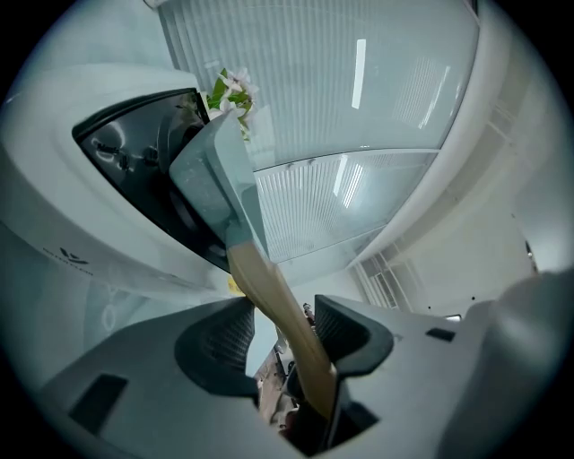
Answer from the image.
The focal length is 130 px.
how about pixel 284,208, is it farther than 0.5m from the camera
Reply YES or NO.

YES

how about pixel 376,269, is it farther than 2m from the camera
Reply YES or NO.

YES

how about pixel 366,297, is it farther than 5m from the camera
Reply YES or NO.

NO

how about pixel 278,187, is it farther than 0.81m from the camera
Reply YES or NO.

NO

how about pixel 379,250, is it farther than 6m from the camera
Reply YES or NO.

NO

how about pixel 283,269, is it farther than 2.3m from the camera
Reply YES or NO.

NO

